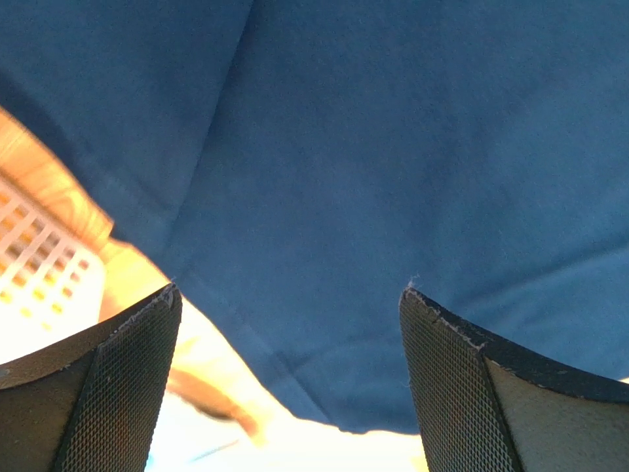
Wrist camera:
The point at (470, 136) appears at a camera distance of 0.20 metres.
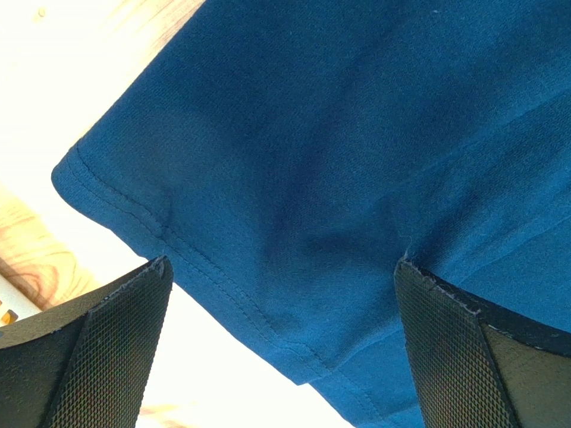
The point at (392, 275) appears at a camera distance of 0.15 metres.
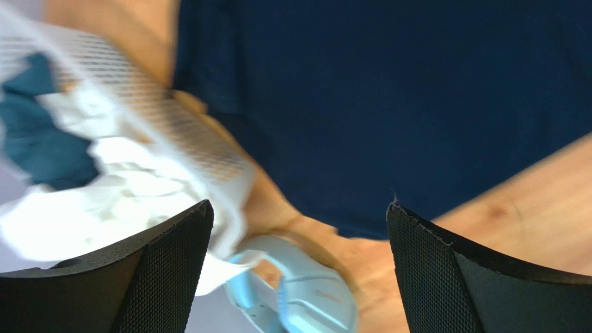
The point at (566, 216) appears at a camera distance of 0.27 metres.
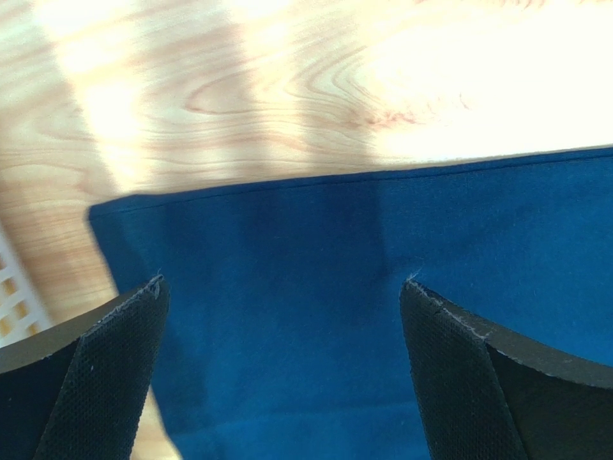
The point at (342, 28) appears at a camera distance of 0.14 metres.
